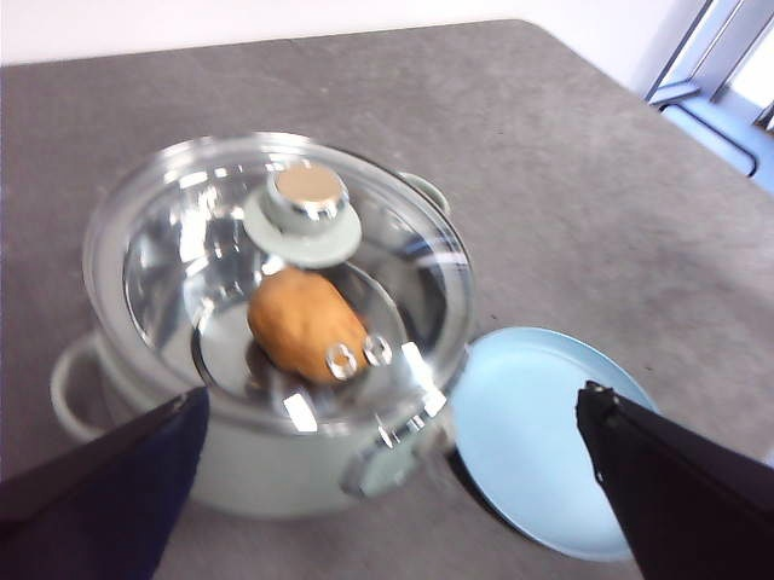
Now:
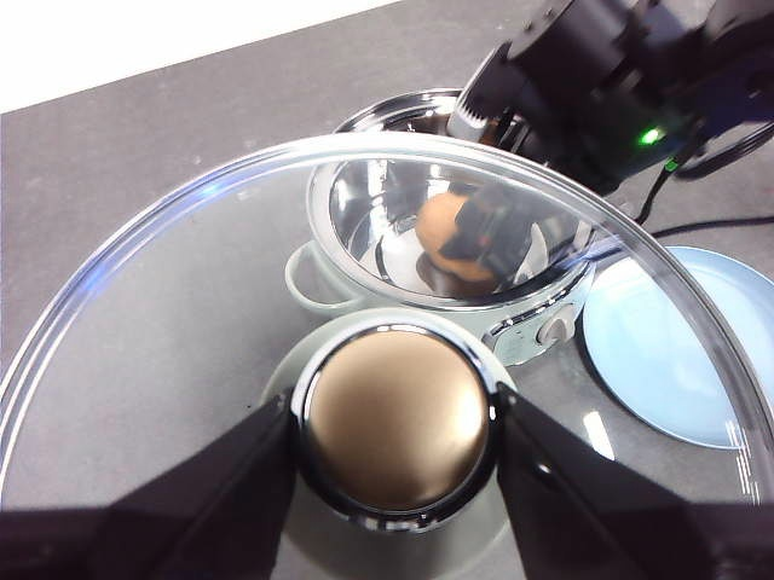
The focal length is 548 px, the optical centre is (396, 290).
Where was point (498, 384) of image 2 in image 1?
moved
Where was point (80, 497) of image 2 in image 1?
out of view
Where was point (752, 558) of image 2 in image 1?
on the gripper
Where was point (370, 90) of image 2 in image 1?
[176, 138]
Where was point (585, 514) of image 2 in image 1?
on the gripper
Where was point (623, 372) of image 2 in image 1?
[493, 475]
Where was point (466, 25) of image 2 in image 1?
[288, 82]
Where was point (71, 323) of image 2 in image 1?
out of view
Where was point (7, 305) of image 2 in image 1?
out of view
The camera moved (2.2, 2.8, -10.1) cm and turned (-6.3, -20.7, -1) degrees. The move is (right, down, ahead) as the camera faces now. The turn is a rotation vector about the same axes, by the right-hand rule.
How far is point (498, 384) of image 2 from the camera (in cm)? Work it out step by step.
Match in image 1: it moved, so can't triangulate
Estimated depth ≈ 11.9 cm
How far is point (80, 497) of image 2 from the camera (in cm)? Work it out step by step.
Match in image 1: out of view, so can't triangulate
Estimated depth ≈ 45.3 cm
